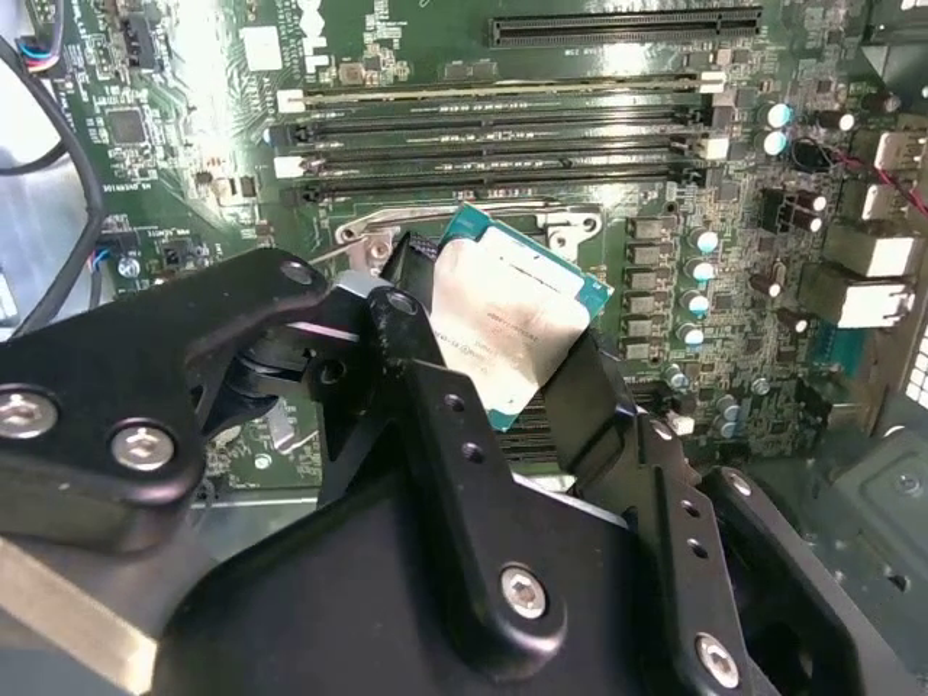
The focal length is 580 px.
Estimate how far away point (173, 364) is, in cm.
7.5
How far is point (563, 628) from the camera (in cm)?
6.3
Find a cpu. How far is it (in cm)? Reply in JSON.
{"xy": [508, 334], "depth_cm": 15.2}
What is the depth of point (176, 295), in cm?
8.8
